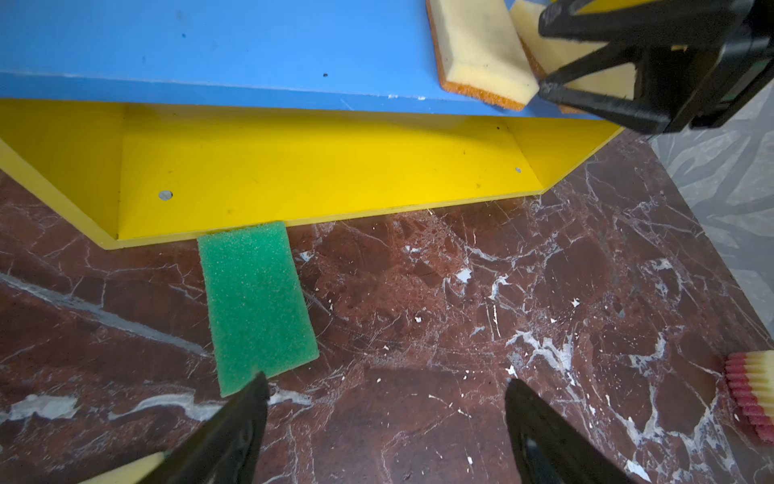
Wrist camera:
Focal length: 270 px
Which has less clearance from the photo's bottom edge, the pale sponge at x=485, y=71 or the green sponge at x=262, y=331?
the green sponge
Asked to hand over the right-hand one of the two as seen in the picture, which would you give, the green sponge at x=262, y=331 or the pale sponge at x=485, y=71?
the pale sponge
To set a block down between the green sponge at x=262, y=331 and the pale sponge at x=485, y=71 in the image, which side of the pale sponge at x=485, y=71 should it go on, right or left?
left
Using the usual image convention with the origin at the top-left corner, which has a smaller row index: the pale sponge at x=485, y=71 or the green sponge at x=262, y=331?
the pale sponge
